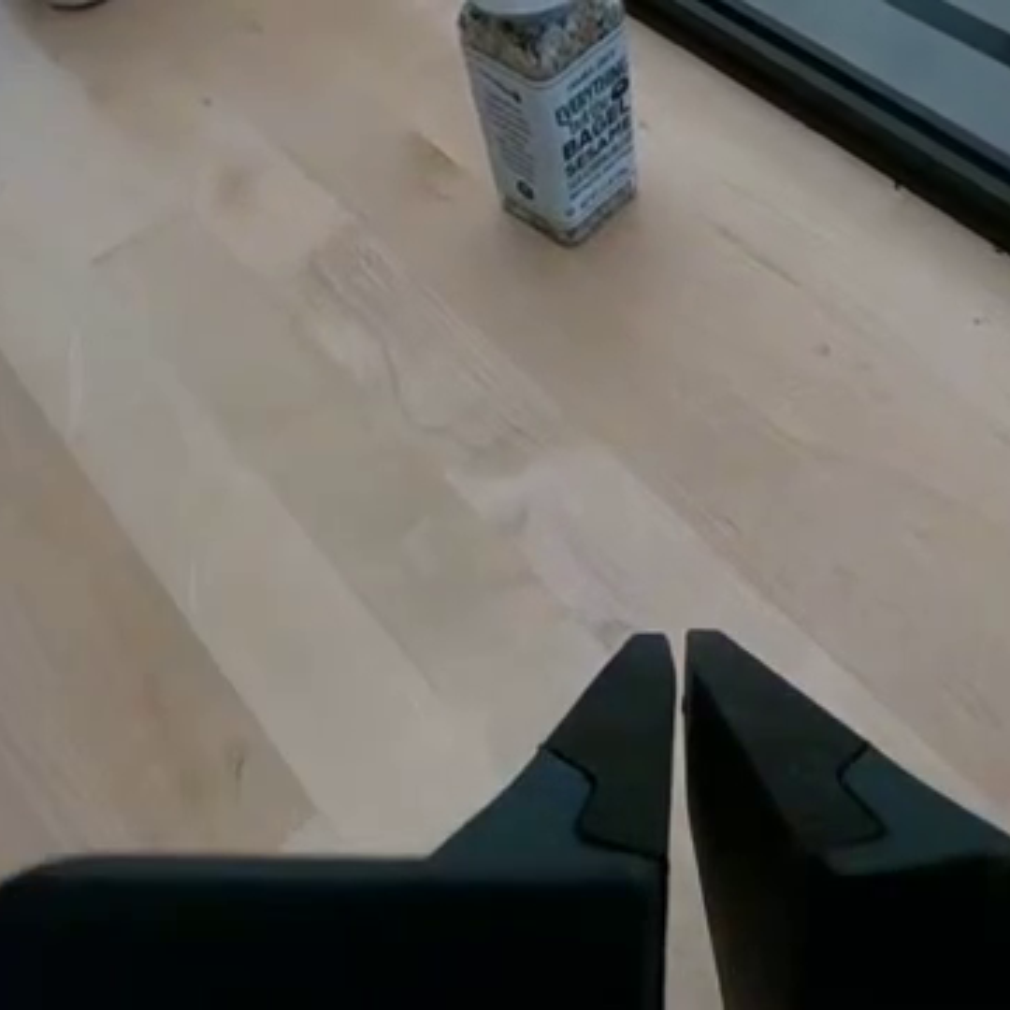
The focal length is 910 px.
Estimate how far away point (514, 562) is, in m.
0.291
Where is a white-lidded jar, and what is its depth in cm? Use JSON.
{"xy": [545, 51], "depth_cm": 27.9}
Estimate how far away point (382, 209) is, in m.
0.370
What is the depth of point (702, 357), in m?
0.320
